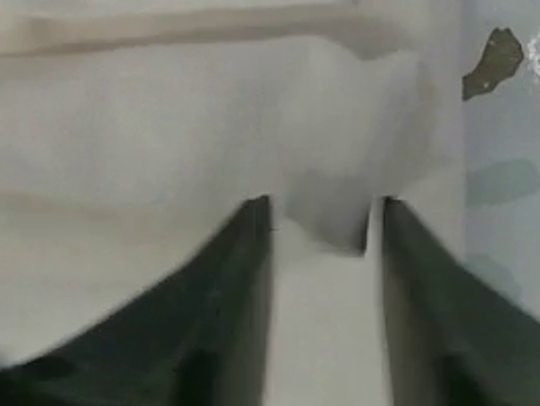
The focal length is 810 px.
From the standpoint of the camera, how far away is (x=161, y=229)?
0.184 meters

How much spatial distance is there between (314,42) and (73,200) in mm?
62

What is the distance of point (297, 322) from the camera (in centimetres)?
20.2

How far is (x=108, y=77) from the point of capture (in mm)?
172

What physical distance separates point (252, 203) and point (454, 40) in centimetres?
6.2

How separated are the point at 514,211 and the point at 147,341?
0.125 meters

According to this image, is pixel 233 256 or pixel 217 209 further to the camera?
pixel 217 209

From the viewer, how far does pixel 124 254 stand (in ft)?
0.636

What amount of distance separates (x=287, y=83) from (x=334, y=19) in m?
0.017

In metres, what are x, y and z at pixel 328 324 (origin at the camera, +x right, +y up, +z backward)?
(0.015, -0.029, -0.201)

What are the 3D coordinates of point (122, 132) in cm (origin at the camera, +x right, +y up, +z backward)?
(-3.0, 1.5, -17.1)

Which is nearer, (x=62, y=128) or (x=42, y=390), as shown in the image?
(x=42, y=390)

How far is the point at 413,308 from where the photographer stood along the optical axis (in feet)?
0.315

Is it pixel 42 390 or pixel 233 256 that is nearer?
pixel 42 390

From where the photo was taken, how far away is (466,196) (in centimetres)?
18.9

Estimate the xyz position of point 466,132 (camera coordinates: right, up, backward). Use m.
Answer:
(0.045, 0.016, -0.182)

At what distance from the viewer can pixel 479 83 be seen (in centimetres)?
17.6

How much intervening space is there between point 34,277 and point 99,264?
0.058ft

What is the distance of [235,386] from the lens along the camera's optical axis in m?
0.096

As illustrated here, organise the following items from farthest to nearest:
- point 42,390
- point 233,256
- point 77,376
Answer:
point 233,256 → point 77,376 → point 42,390

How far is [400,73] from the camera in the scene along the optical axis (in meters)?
0.165

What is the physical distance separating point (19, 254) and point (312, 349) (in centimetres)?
7.4

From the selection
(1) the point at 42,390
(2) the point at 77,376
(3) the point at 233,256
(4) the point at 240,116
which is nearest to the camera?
(1) the point at 42,390
